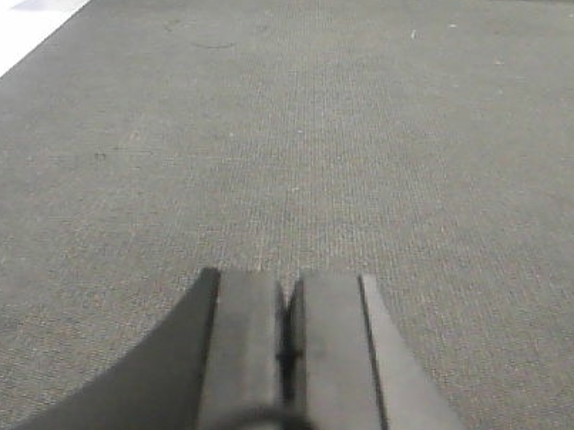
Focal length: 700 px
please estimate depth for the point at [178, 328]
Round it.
4 in.
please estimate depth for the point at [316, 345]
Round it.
4 in.
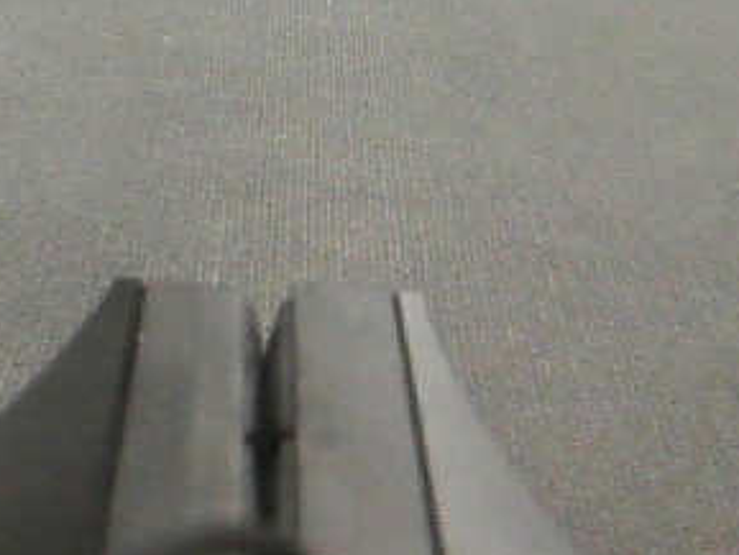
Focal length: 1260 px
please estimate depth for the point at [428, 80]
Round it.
19 in.
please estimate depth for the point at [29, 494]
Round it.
3 in.
